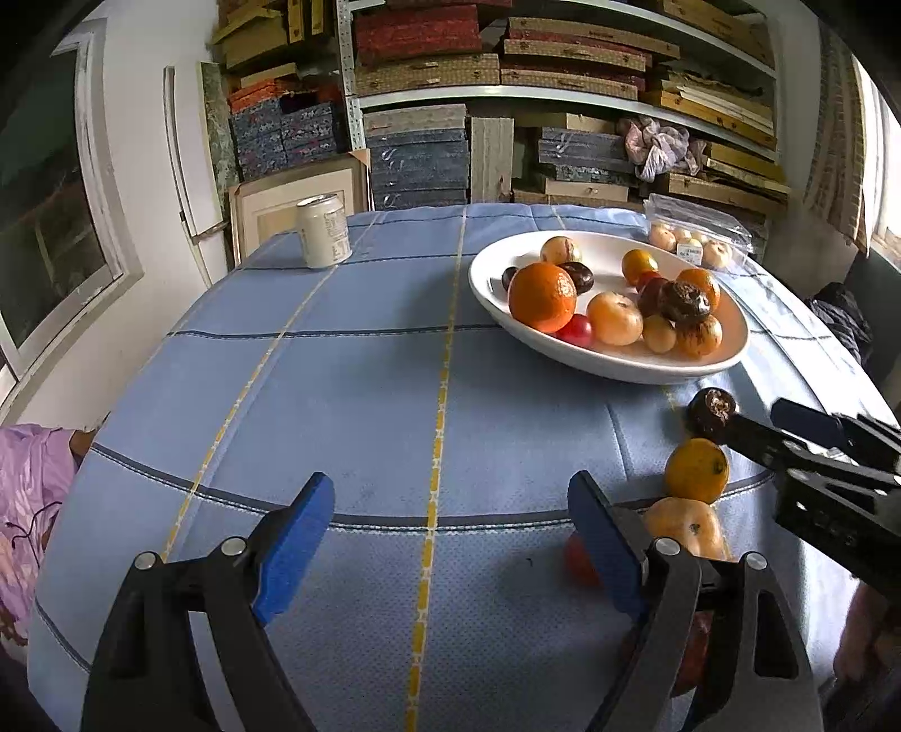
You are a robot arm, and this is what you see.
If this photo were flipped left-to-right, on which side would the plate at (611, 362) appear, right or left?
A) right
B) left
B)
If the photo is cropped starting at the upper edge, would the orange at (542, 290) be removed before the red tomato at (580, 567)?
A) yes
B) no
A)
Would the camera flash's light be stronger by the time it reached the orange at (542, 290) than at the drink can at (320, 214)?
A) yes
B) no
A)
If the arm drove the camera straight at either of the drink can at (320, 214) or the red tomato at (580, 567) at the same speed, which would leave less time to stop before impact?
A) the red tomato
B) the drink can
A)
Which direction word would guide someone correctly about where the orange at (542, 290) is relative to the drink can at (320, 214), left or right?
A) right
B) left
A)
